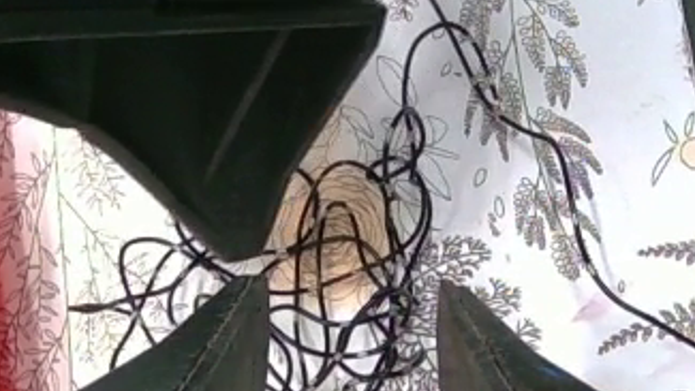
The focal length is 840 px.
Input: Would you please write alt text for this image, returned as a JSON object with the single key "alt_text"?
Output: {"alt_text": "A tangled dark cord lies on a pale surface printed with plants, with dark gripper parts in the foreground."}
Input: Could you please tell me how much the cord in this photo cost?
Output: I'm sorry, but the photo doesn't show what the cord cost, so I can't tell.
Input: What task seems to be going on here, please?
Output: Possibly untangling or picking up a cord.
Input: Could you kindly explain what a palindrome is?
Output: A palindrome is a word or phrase that reads the same forwards and backwards, such as "level".
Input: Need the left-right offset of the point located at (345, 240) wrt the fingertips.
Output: left 0.3 cm
